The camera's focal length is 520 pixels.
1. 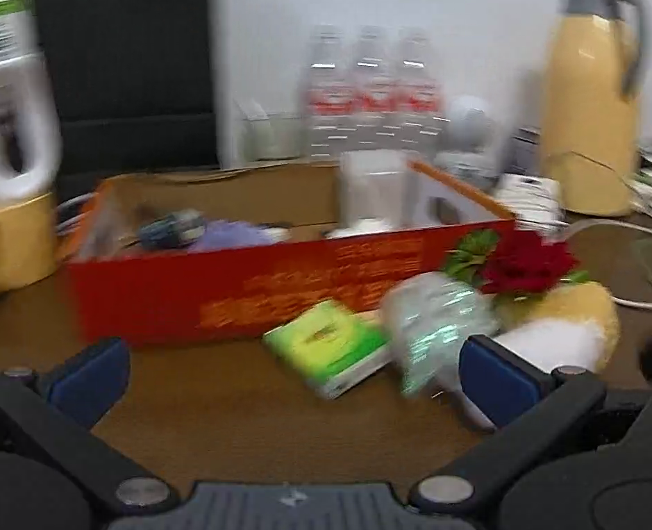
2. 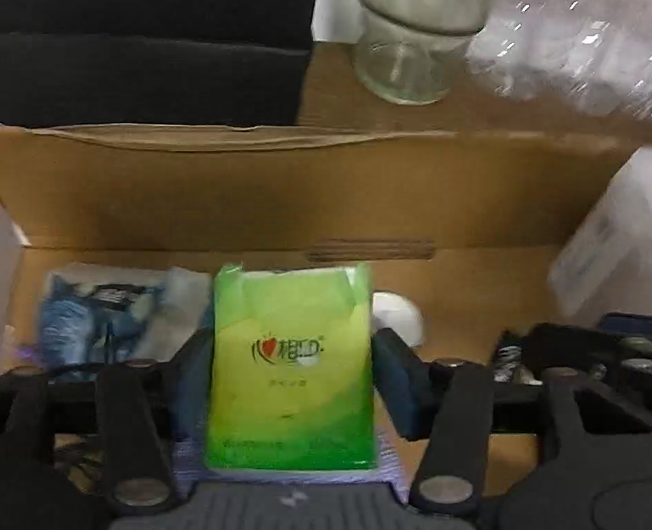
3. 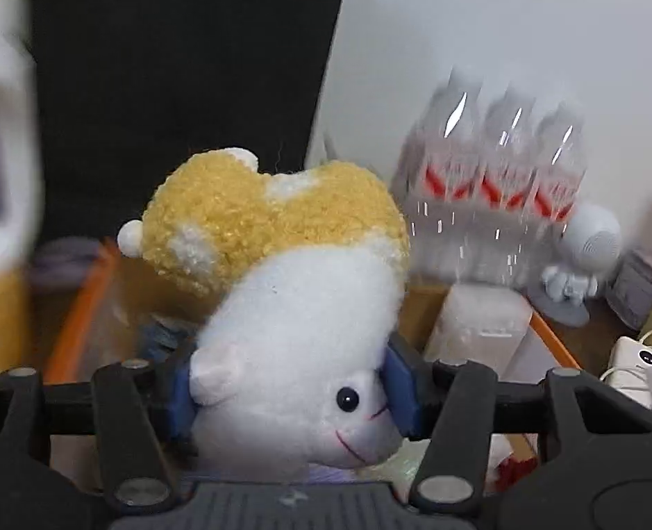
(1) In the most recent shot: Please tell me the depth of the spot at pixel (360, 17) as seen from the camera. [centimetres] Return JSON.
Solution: {"answer_cm": 44.6}
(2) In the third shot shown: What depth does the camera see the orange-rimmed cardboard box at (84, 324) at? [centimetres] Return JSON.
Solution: {"answer_cm": 26.5}
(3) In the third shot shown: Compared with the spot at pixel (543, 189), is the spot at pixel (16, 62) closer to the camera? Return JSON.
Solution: {"answer": true}
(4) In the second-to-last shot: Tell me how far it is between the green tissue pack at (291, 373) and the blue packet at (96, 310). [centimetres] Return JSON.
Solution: {"answer_cm": 6.8}
